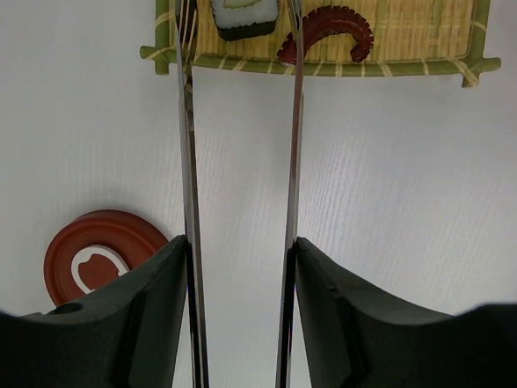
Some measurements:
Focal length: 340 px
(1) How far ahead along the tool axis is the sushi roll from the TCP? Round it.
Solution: 14 cm forward.
